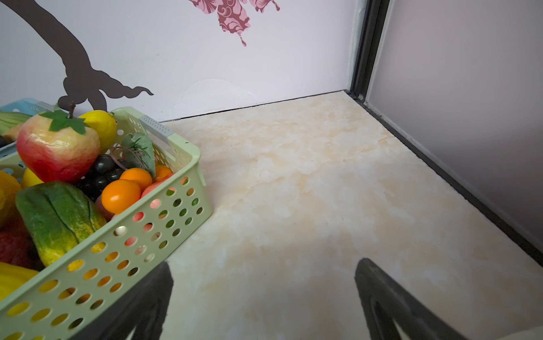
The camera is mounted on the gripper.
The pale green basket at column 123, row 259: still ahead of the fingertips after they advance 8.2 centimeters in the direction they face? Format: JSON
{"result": false}
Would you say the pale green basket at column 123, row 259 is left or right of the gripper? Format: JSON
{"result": "left"}
